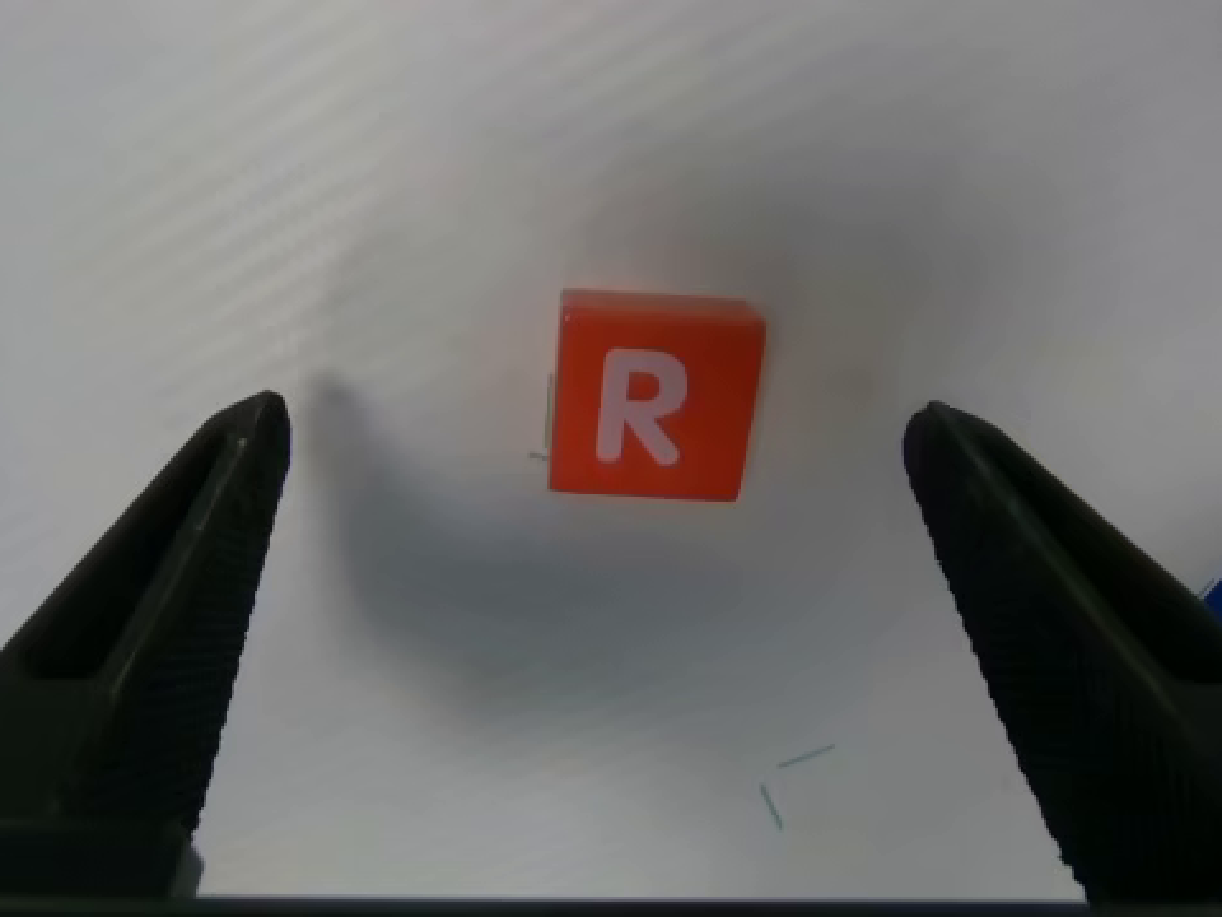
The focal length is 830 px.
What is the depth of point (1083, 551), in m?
0.090
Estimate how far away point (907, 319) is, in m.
0.130
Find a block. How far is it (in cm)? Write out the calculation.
Location: (658, 370)
Edges: (555, 389), (755, 402)
Size in pixels = √((755 - 555)² + (402 - 389)²) = 200 px
True size ≈ 2.9 cm
Depth = focal length · true size / size in pixels = 830 · 2.9 / 200 = 12.0 cm
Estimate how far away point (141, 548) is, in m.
0.091
